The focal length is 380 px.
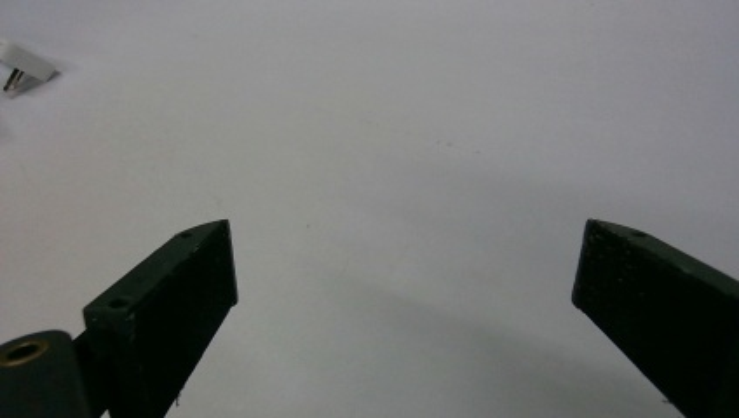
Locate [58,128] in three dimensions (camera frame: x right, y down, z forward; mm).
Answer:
(-211, -55, 255)

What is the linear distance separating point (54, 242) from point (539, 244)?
225 mm

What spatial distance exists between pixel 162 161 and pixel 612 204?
225mm

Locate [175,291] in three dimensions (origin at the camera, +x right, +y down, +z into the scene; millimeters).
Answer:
(-36, 16, 71)

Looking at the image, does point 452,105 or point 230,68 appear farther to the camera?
point 230,68

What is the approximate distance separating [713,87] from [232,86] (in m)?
0.267

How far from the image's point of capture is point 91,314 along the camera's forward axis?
0.195ft

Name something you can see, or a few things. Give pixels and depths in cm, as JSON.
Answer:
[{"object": "plug", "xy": [21, 70], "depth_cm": 29.2}]

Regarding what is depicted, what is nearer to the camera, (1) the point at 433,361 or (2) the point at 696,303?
(2) the point at 696,303

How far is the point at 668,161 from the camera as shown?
159 mm

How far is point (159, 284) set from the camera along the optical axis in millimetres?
67

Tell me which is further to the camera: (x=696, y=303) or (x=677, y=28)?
(x=677, y=28)

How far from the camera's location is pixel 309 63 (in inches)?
9.98

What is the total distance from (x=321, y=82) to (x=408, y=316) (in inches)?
6.36

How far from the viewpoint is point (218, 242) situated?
0.289ft

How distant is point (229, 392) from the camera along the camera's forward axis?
0.129 m

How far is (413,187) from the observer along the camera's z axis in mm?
172

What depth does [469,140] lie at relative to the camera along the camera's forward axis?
185 millimetres
